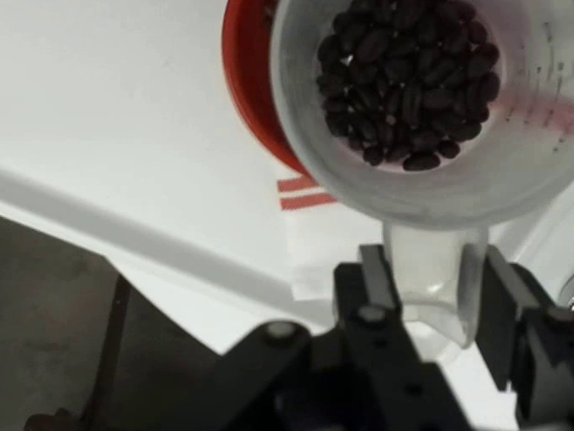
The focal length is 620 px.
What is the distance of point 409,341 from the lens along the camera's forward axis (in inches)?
4.67

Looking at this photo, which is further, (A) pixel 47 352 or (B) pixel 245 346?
(A) pixel 47 352

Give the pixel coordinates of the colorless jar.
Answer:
[556, 15]

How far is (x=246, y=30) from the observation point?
0.35 m

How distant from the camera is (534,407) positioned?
121 millimetres

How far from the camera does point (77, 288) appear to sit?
4.914ft

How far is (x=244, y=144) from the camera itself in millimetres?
426

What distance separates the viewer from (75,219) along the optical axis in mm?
447

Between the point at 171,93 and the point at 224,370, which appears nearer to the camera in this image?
the point at 224,370

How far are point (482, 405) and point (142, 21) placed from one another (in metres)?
0.40

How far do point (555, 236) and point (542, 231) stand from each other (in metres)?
0.04

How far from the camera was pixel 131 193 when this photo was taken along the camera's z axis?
450mm

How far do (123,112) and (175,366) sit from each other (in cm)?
120.9

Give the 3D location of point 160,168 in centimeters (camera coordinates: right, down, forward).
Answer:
(-8.8, -3.3, 43.9)

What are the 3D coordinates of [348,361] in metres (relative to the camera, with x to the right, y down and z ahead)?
(0.012, 0.028, 0.120)

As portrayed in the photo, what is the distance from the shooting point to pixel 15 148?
17.30 inches

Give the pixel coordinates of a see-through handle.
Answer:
[433, 253]

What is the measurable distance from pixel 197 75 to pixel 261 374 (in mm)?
324

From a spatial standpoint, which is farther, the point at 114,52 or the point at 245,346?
the point at 114,52
